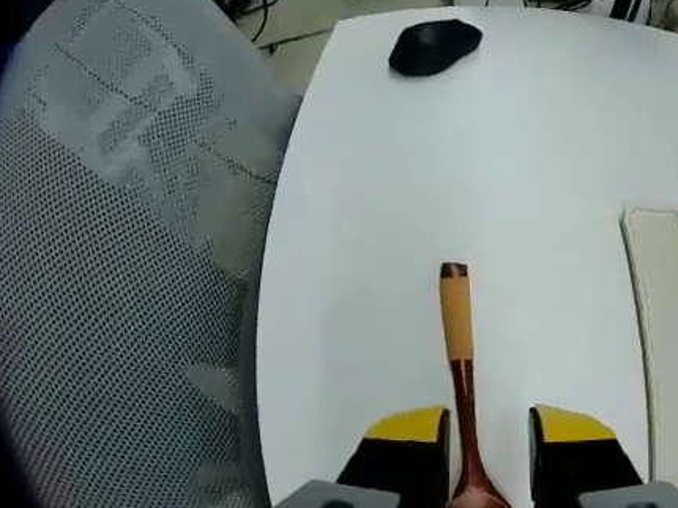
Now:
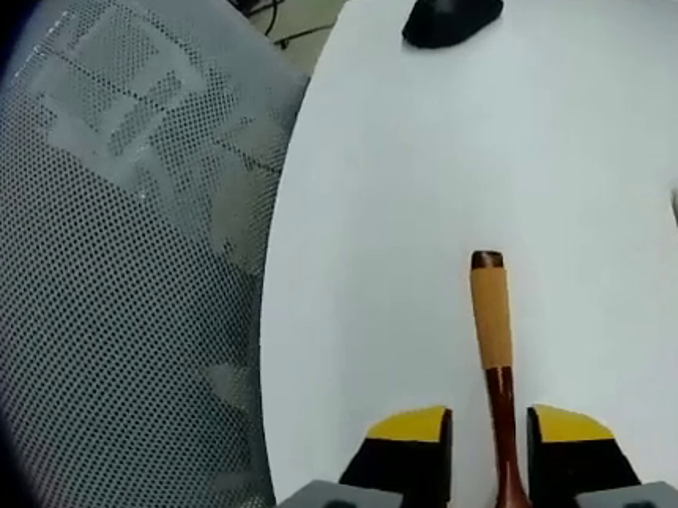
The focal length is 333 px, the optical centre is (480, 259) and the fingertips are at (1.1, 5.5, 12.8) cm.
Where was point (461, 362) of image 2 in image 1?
[430, 361]
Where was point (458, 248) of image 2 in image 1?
[429, 263]
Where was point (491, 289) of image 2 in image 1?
[457, 296]
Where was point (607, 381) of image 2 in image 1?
[556, 379]
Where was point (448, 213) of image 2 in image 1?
[422, 231]
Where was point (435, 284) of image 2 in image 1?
[409, 293]
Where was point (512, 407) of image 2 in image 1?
[473, 401]
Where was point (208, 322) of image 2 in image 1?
[195, 322]
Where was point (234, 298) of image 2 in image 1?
[217, 299]
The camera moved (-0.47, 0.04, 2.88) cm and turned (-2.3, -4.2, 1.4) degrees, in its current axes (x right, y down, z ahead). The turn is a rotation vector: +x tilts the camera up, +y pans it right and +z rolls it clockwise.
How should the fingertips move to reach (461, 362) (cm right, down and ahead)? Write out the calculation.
Same point in image 1: (430, 361)
Lens distortion: too large to triangulate
Estimated depth ≈ 15.3 cm
Right of the camera ≈ -0.9 cm
Down from the camera ≈ 4.9 cm
From the fingertips = (right, down, depth) − fingertips = (-0.9, 4.9, 15.3) − (1.1, 5.5, 12.8) = (-2.0, -0.6, 2.5) cm
Between the fingers? no
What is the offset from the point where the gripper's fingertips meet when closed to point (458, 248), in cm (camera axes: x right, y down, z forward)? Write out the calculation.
Same point in image 1: (429, 263)
Lens distortion: small
Corrected for the turn = (429, 263) rotated by (2.3, 4.2, -1.4) degrees = (454, 251)
Disparity in x = 454 − 458 = -4 px, too small to triangulate
Estimated depth ≈ 17.4 cm
Right of the camera = (x − centre x) × depth ÷ focal length = (458 − 480) × 17.4 ÷ 333 = -1.1 cm
Down from the camera = (y − centre y) × depth ÷ focal length = (248 − 259) × 17.4 ÷ 333 = -0.6 cm
From the fingertips = (right, down, depth) − fingertips = (-1.1, -0.6, 17.4) − (1.1, 5.5, 12.8) = (-2.2, -6.1, 4.6) cm
Between the fingers? no
